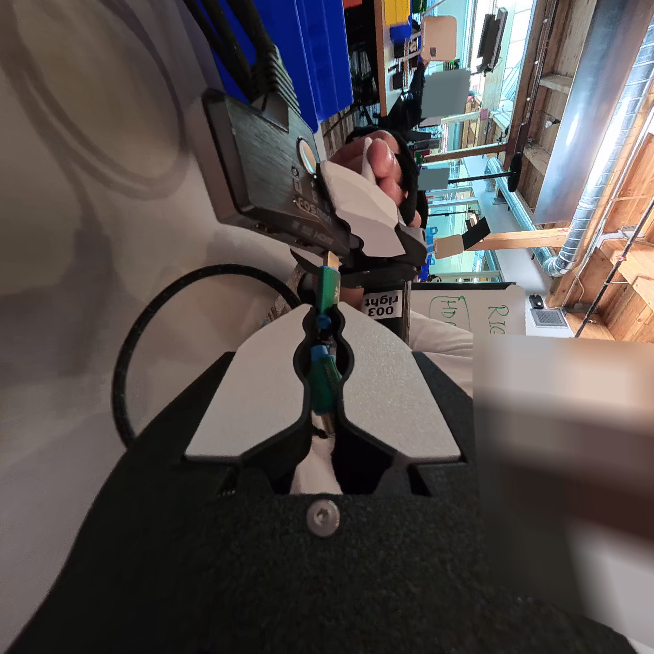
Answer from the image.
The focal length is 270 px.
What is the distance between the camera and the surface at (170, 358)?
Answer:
approx. 0.8 feet
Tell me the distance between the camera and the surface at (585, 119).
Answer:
approx. 10.1 feet
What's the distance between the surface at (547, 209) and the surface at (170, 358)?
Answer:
approx. 16.4 feet
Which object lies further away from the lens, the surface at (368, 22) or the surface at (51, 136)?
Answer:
the surface at (368, 22)
